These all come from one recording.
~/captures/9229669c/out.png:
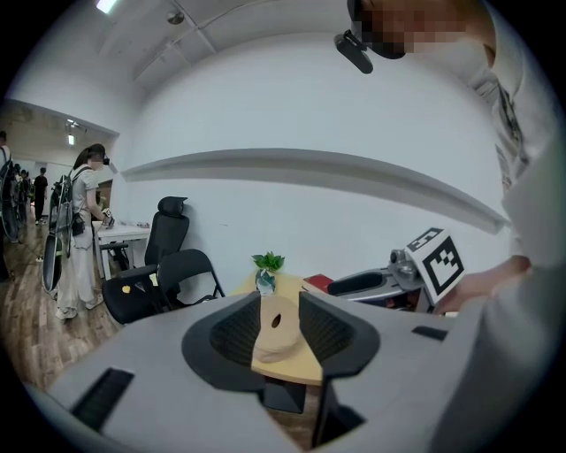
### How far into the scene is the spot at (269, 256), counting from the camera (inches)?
Approximately 33.8 inches.

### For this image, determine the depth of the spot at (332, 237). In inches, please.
The camera is 31.5 inches from the spot at (332, 237).

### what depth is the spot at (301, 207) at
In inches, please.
Close to 32.8 inches.

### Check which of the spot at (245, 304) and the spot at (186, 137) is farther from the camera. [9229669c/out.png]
The spot at (186, 137) is farther.

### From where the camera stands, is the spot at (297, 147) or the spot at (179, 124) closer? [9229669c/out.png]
It's the spot at (297, 147).

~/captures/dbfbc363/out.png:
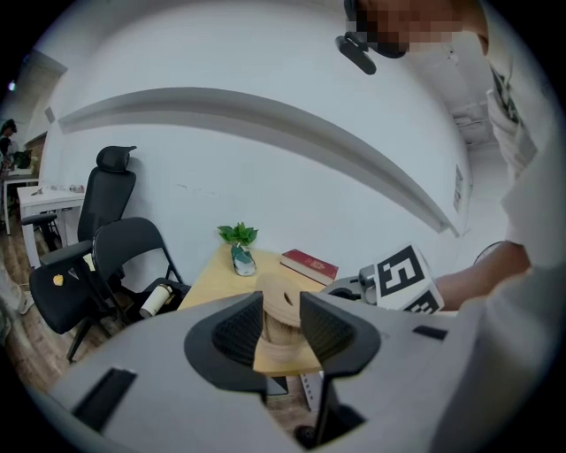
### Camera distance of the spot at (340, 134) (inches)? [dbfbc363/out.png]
About 23.9 inches.

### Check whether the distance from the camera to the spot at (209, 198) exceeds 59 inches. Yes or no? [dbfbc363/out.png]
No.

